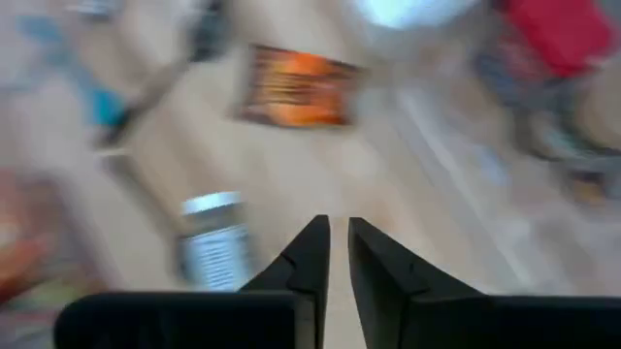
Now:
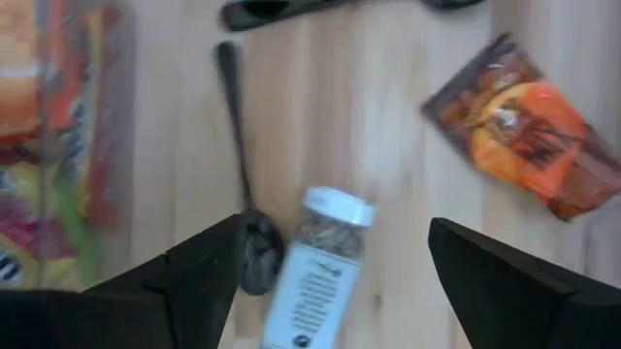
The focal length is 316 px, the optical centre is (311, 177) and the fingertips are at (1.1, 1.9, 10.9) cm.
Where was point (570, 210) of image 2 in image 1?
[347, 118]
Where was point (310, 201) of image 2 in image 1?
[185, 209]
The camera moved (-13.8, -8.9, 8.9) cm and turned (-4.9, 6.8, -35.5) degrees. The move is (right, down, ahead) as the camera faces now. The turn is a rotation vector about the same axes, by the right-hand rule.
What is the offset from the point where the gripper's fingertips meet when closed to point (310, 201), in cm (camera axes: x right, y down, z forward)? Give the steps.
Match in image 1: (185, 209)
Lens distortion: small
With the camera's turn undone = (185, 209) rotated by (4.9, -6.8, 35.5) degrees = (154, 89)
Parallax in x = 154 - 310 = -156 px
Pixels from centre = 154 - 311 = -157 px
Depth = (focal length * move right - pixels from centre * move ahead) / parallax = (316 * (-13.8) - (-157) * 8.9) / (-156) = (-4360.8 - (-1397.3)) / (-156) = -2963.5 / (-156) = 19.0 cm
Right of the camera = (x - centre x) * depth / focal length = (310 - 311) * 19.0 / 316 = -0.1 cm
Down from the camera = (y - centre y) * depth / focal length = (201 - 177) * 19.0 / 316 = 1.4 cm
From the fingertips = (right, down, depth) - fingertips = (-0.1, 1.4, 19.0) - (1.1, 1.9, 10.9) = (-1.2, -0.5, 8.1) cm
Between the fingers? no
